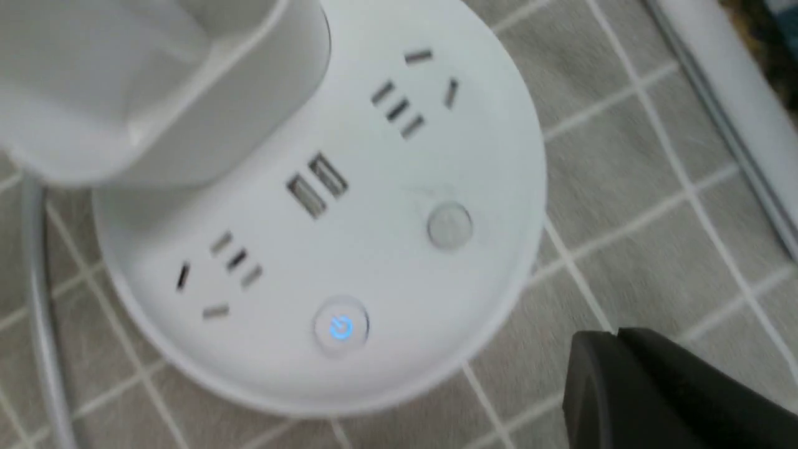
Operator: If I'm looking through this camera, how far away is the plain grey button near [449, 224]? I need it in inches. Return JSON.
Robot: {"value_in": 6.4}
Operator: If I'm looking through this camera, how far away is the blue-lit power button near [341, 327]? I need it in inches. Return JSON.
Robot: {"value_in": 6.4}
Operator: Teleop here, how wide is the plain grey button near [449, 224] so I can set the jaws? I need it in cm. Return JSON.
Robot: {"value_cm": 1.3}
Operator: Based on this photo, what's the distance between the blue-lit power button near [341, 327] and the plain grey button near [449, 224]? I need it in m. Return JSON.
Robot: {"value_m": 0.043}
